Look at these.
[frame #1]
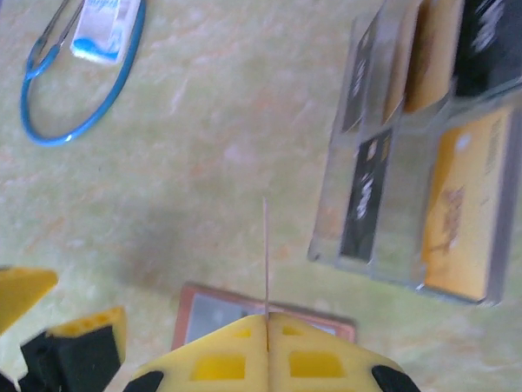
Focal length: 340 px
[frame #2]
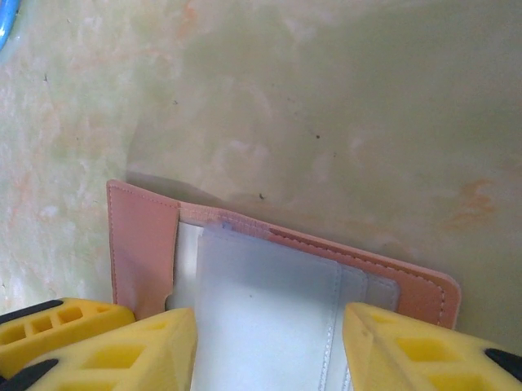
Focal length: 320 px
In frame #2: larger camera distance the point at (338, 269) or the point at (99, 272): the point at (99, 272)
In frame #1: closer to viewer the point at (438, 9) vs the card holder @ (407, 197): the point at (438, 9)
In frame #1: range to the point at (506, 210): 14 centimeters
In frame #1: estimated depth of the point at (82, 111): 42 centimeters
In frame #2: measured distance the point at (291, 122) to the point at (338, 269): 5 centimeters
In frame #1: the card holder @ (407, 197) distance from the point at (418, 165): 3 centimeters
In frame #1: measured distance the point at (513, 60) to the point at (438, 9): 8 centimeters
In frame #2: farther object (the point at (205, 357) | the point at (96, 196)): the point at (96, 196)
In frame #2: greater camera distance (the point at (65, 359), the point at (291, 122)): the point at (291, 122)
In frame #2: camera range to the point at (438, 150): 8 centimeters
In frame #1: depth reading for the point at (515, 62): 16 centimeters
